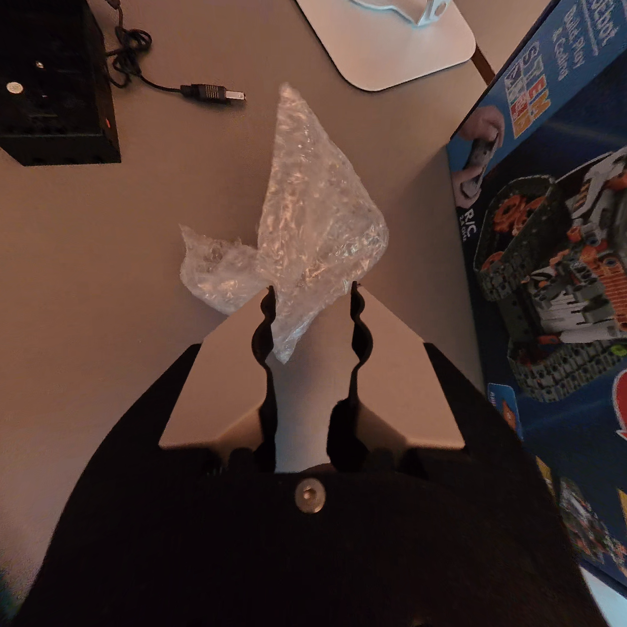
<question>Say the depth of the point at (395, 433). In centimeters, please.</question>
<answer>~6.4 cm.</answer>
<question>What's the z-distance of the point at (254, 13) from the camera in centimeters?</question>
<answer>~22.8 cm.</answer>
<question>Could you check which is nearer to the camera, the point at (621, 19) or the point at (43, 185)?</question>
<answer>The point at (621, 19).</answer>
